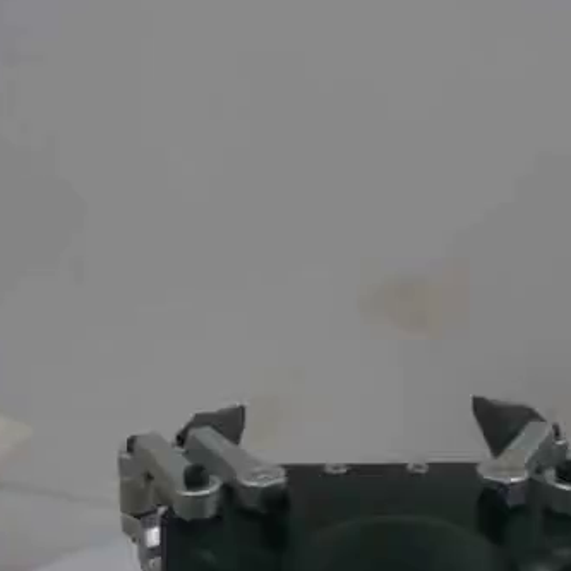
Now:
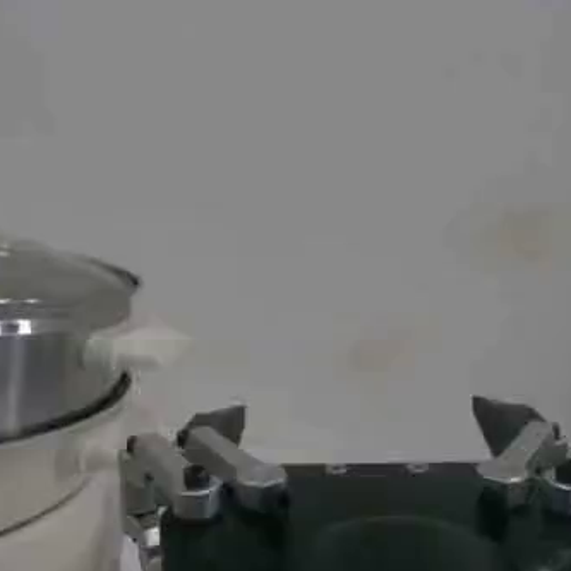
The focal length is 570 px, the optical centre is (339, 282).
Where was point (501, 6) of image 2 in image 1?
[384, 85]
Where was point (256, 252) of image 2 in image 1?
[143, 317]
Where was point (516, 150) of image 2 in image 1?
[399, 221]
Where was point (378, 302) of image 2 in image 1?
[264, 368]
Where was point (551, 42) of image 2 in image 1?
[431, 121]
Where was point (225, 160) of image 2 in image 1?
[114, 223]
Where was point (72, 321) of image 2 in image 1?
out of view
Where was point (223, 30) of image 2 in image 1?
[113, 95]
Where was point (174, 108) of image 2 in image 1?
[62, 170]
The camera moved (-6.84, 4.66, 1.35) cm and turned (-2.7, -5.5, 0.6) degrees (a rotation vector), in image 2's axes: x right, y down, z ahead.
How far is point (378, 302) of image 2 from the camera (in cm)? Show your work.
Same point in image 1: (264, 368)
Lens distortion: small
Without the rotation = (264, 368) rotated by (2.7, 5.5, -0.6) degrees = (320, 341)
Shift in x = 320 - 378 = -58 px
Pixels from centre = 320 - 339 = -19 px
Depth = (focal length * move right - pixels from centre * move ahead) / shift = (570 * (-6.84) - (-19) * 1.35) / (-58) = (-3898.8 - (-25.65)) / (-58) = -3873.15 / (-58) = 66.8 cm
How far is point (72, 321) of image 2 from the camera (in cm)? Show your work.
Same point in image 1: out of view, so can't triangulate
Depth by eye ~ 31.3 cm
